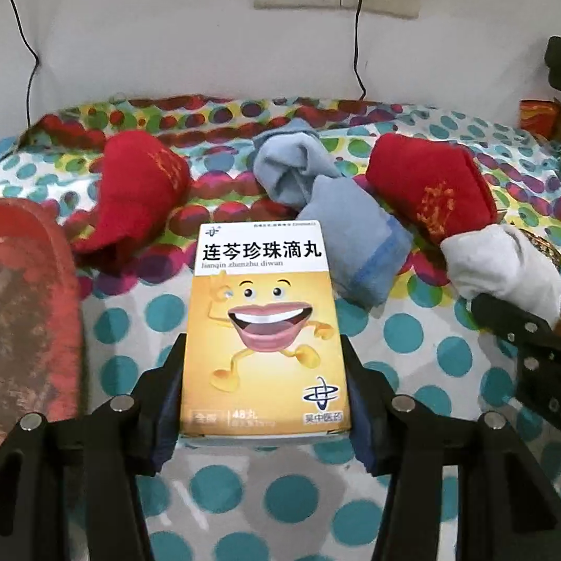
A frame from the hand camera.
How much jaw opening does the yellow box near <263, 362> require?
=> 4.8 centimetres.
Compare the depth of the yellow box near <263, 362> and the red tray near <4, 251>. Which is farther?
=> The red tray.
